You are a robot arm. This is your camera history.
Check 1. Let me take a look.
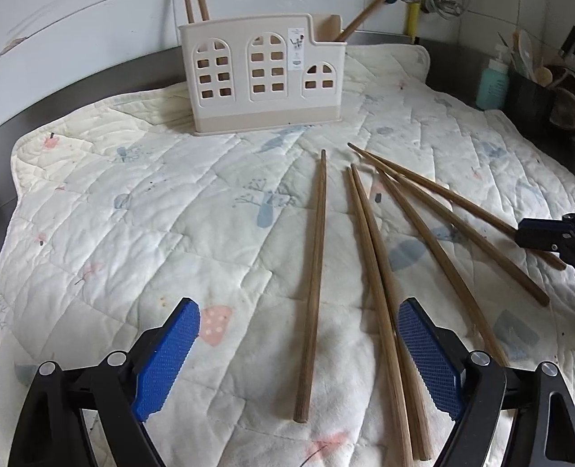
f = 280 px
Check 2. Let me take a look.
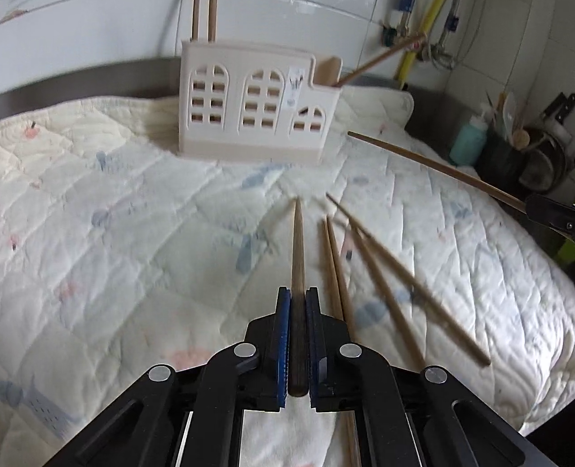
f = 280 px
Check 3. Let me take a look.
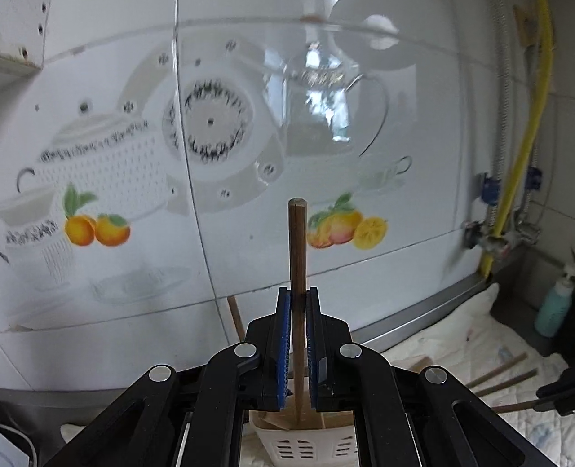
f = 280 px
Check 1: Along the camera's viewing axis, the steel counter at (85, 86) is 27cm out.
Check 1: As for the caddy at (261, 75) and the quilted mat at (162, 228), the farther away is the caddy.
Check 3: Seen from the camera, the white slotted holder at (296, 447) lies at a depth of 22cm.
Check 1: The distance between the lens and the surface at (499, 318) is 13cm.
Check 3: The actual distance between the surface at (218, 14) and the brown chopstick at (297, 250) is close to 20cm.
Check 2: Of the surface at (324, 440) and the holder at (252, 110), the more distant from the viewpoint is the holder at (252, 110).
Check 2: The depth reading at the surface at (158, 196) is 26cm.
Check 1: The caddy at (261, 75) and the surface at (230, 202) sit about 16cm from each other.
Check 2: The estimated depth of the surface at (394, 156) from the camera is 44cm.
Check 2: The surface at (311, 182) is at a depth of 33cm.
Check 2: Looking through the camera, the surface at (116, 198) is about 24cm away.
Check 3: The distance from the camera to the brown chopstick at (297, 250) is 11cm.
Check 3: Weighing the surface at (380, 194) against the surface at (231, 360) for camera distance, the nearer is the surface at (231, 360).
